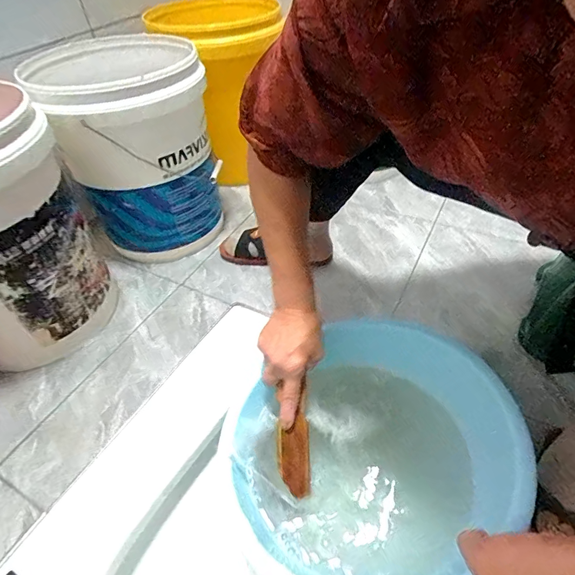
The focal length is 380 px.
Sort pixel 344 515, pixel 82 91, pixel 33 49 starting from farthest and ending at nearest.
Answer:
pixel 33 49
pixel 82 91
pixel 344 515

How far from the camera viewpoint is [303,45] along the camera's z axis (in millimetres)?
280

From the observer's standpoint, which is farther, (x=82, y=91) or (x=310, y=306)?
(x=82, y=91)

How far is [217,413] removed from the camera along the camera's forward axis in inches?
22.56

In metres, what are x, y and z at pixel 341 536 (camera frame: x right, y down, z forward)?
(0.060, 0.275, 0.411)

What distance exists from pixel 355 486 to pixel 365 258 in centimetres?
46.7

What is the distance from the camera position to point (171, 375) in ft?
2.029

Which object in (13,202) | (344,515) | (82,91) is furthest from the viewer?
(82,91)

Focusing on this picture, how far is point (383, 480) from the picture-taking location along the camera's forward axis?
1.460 feet

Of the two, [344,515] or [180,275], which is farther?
[180,275]

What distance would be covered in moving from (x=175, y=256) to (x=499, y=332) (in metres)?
0.630

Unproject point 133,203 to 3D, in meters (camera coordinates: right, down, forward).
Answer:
(-0.276, -0.150, 0.693)

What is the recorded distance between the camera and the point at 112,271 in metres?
0.754

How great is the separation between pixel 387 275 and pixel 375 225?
15.4cm

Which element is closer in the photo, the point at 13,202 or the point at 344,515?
the point at 344,515

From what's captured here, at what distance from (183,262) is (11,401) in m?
0.376

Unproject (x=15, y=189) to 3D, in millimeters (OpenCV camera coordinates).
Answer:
(-330, -118, 472)

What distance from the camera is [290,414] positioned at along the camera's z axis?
0.464 metres

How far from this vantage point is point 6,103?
0.590 metres

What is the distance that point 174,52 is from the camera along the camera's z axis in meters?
0.715

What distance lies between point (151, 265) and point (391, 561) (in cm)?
65.0

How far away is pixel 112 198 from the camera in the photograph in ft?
2.203

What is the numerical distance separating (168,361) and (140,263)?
0.812 ft
